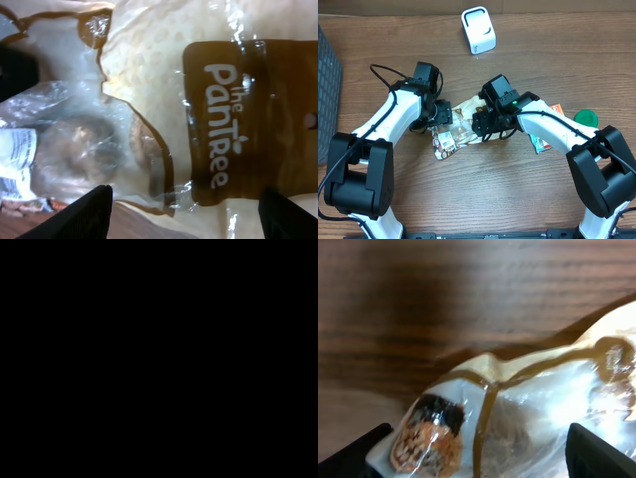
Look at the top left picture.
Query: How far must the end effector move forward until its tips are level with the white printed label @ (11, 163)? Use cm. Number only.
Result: 3.3
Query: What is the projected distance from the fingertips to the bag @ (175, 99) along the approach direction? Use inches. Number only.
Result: 1.1
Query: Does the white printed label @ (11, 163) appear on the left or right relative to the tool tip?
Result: left
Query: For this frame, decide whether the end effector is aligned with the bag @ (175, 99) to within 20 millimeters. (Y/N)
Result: N
